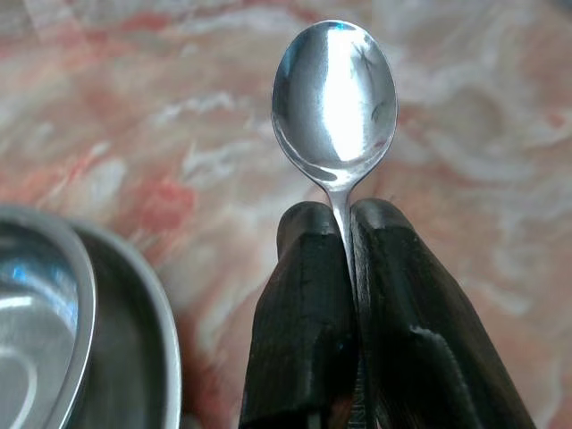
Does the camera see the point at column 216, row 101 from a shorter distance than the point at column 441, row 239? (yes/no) no
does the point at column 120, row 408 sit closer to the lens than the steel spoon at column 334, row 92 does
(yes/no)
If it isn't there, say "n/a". no
